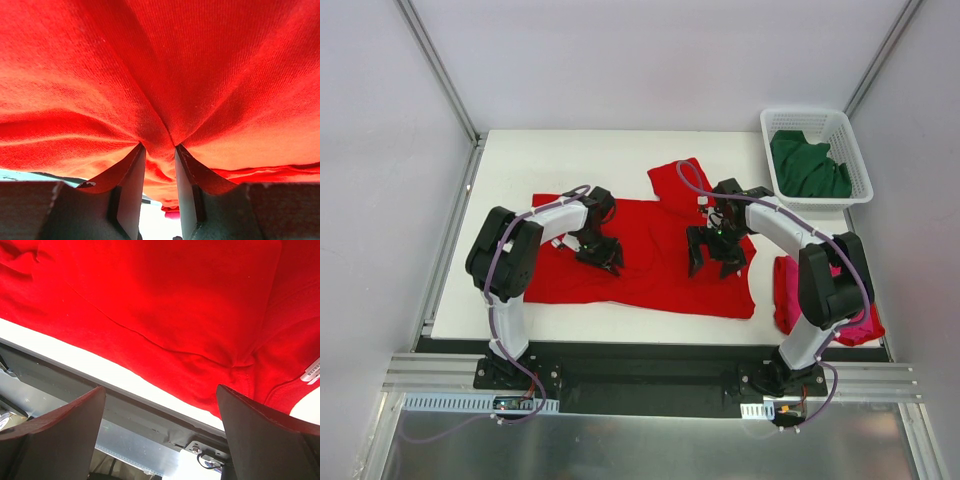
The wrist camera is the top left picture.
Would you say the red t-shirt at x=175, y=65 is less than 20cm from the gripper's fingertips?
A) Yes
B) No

A)

